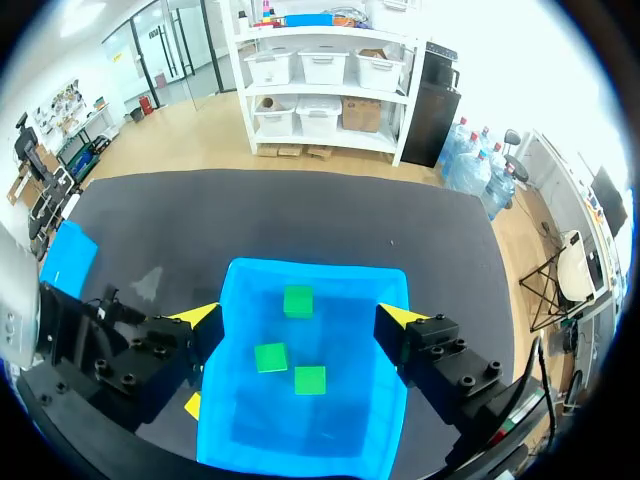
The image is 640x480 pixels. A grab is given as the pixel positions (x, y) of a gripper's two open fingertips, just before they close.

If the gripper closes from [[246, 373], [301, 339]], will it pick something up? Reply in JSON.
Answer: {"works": false, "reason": "blocked"}

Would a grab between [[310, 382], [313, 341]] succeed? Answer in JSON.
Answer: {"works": false, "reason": "misses"}

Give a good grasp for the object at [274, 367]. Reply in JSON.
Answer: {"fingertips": [[265, 391], [283, 322]]}

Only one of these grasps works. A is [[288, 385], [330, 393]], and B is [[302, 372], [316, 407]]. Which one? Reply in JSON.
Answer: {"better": "A", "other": "finger_hits_object"}

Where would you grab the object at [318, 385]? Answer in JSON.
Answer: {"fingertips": [[309, 402], [311, 353]]}

